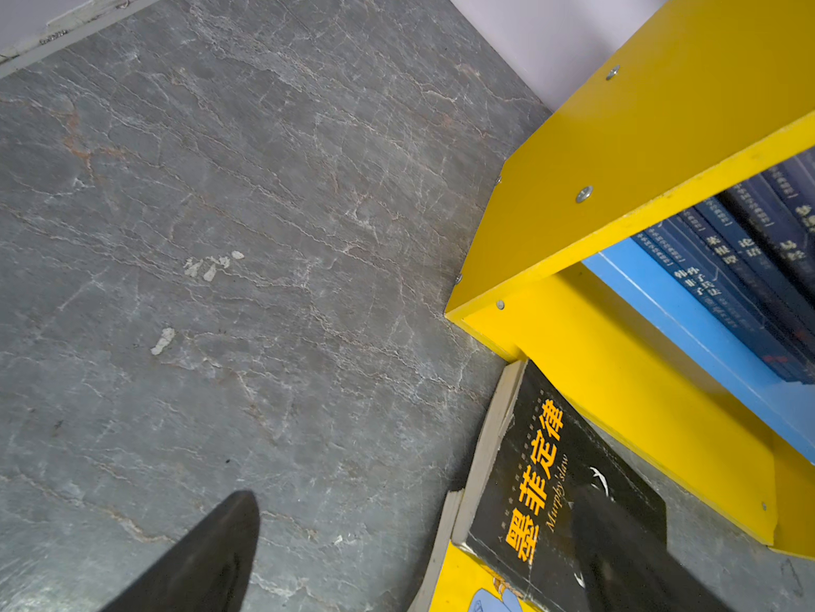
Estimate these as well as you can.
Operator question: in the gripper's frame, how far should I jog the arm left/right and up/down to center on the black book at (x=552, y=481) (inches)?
right: 4.6 inches; down: 6.0 inches

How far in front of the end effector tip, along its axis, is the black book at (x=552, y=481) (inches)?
5.2 inches

